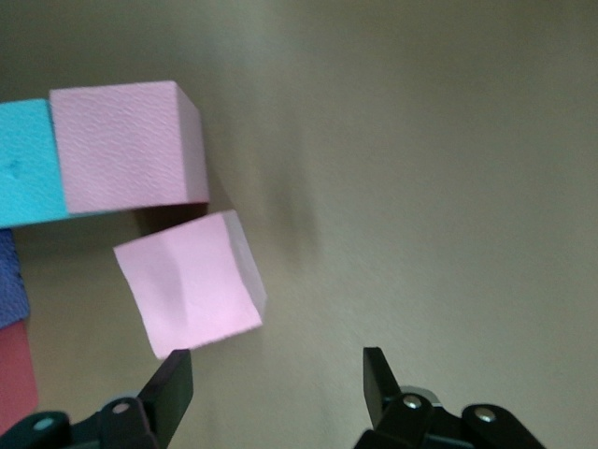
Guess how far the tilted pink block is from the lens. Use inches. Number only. 7.3
